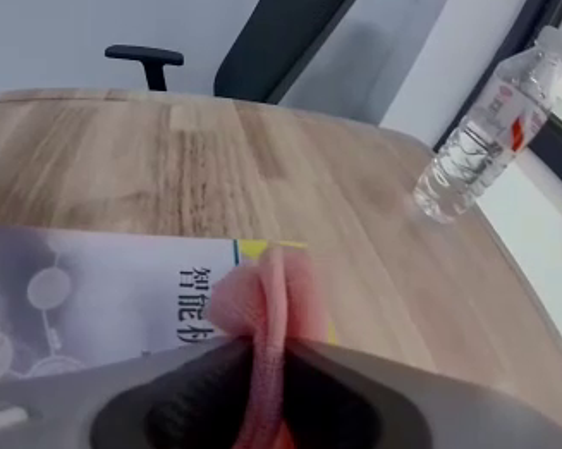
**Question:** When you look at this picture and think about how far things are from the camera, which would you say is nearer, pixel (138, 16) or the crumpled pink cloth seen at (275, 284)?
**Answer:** crumpled pink cloth seen at (275, 284)

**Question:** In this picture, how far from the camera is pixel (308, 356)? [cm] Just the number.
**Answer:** 9.0

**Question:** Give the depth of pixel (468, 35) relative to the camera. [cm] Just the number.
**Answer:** 45.0

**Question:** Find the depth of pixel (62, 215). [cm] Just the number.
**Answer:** 13.5

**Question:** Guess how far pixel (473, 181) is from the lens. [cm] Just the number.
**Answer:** 22.5

